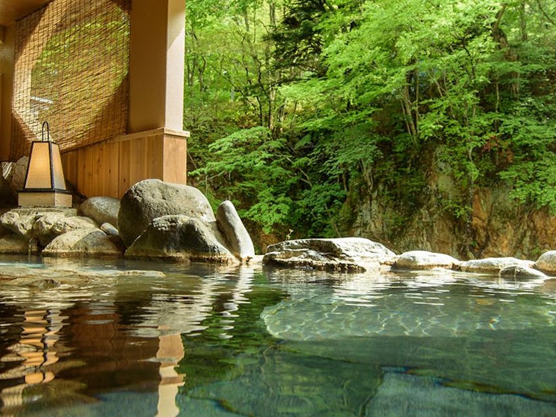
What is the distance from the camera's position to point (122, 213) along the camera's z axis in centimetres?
704

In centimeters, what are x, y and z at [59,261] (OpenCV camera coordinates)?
(-243, 58, 566)

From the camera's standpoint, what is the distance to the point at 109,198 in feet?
28.2

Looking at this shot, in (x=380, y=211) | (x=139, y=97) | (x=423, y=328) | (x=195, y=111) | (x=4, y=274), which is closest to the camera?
(x=423, y=328)

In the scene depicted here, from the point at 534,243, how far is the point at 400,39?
15.0 feet

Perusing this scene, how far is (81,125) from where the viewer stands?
32.2ft

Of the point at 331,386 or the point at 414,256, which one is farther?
the point at 414,256

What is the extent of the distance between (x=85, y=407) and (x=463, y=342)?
1204 millimetres

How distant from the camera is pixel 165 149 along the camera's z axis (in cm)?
806

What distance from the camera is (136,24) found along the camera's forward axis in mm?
8833

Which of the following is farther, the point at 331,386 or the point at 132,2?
the point at 132,2

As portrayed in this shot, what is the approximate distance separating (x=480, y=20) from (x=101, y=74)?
7.09 m

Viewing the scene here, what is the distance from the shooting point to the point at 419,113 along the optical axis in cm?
1077

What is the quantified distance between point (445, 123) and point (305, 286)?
7.71m

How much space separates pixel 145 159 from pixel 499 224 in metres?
6.75

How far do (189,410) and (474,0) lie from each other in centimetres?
908

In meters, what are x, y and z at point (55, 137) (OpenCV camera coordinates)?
(-4.54, -1.45, 10.38)

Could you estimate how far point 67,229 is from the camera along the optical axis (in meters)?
7.32

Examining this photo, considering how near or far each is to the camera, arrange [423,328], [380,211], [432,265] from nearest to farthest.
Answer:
[423,328] → [432,265] → [380,211]

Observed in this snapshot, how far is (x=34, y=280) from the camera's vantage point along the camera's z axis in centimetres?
310

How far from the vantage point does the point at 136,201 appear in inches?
272

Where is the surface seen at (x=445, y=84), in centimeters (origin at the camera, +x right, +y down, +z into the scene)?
(324, -241, 974)

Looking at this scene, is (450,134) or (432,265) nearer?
(432,265)
